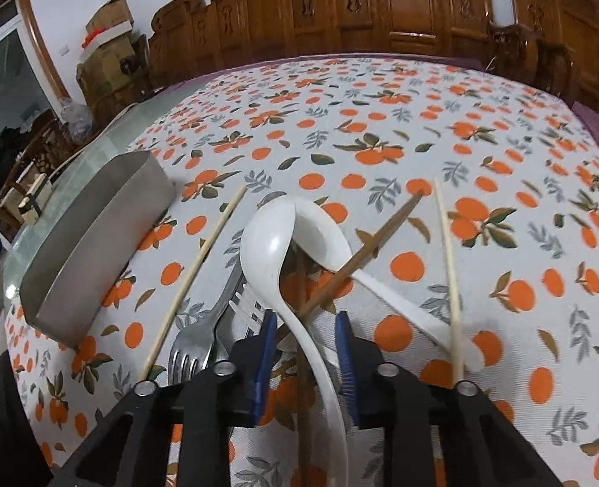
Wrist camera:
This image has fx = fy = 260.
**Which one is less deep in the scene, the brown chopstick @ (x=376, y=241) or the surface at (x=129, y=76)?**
brown chopstick @ (x=376, y=241)

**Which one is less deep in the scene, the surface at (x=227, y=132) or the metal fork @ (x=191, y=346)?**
metal fork @ (x=191, y=346)

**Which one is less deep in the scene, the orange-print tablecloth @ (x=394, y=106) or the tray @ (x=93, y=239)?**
tray

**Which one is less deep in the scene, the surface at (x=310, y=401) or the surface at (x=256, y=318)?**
surface at (x=310, y=401)

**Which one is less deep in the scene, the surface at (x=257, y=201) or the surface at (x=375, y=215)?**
surface at (x=375, y=215)

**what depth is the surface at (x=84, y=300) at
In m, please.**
0.169

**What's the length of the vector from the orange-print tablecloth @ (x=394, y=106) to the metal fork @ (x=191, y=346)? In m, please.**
0.320

